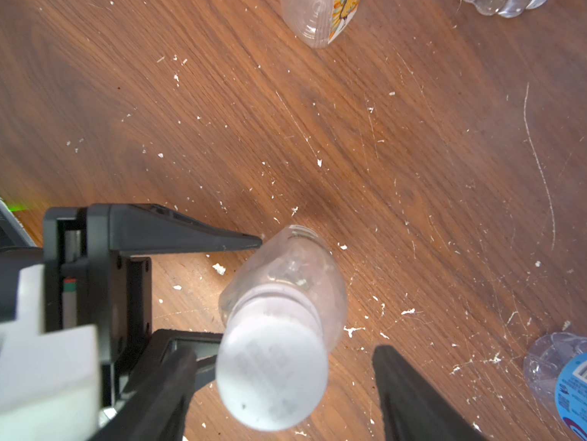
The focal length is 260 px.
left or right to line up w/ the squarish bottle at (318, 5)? right
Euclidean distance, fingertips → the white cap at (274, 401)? ~0.5 inches
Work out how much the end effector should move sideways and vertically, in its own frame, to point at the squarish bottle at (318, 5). right 1.3 inches, up 5.3 inches
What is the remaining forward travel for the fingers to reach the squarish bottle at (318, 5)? ~7.5 inches
